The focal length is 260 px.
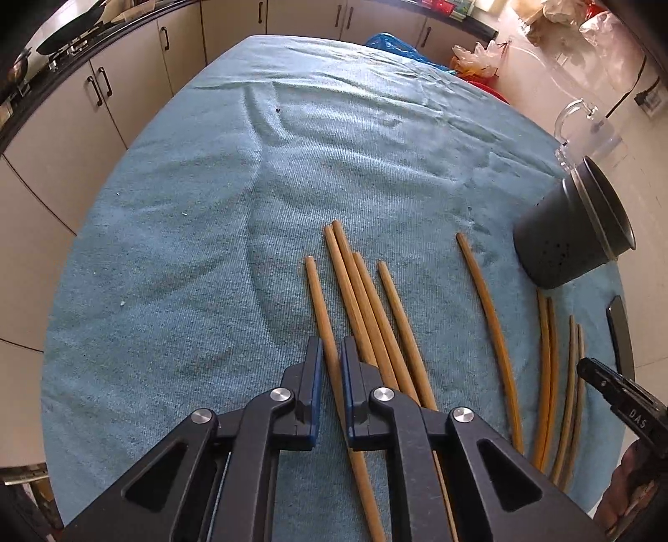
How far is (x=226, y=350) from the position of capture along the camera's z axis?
0.12m

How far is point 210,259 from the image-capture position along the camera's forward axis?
13.5 cm

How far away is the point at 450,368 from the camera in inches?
5.33

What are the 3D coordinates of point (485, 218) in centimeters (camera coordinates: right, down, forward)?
(12.9, -5.0, 18.4)

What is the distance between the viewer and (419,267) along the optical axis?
155mm

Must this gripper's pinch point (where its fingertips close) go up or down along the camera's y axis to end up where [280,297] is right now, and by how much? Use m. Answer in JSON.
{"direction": "up", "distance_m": 0.025}

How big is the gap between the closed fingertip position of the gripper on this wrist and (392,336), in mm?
33

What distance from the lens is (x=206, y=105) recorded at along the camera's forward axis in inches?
7.28

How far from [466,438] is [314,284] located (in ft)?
0.34

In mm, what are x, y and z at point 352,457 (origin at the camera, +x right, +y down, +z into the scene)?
(10, 91, 107)

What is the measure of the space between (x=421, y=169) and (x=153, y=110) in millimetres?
1155

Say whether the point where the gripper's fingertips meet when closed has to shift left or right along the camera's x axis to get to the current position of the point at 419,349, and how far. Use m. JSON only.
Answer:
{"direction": "right", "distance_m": 0.050}

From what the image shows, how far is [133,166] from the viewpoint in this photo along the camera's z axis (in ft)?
0.49

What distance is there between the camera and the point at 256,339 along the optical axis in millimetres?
125

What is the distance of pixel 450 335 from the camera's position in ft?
0.47

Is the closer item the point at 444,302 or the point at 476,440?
the point at 476,440

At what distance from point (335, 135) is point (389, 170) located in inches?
2.13

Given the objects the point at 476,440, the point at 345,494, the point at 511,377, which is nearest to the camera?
the point at 476,440

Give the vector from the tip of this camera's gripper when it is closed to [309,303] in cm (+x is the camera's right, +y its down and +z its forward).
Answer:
(-1.2, -2.1, 0.5)

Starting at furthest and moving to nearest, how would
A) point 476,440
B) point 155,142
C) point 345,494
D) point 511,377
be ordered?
point 155,142, point 511,377, point 345,494, point 476,440

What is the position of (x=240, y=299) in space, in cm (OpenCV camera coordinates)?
(-4.9, 1.1, 13.0)

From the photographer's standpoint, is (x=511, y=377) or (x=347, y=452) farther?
(x=511, y=377)

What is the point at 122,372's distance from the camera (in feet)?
0.33

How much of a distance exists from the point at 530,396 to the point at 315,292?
178 millimetres

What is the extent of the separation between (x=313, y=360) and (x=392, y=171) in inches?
5.84

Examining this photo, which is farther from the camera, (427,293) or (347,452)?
(427,293)

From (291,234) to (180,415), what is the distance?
0.394 ft
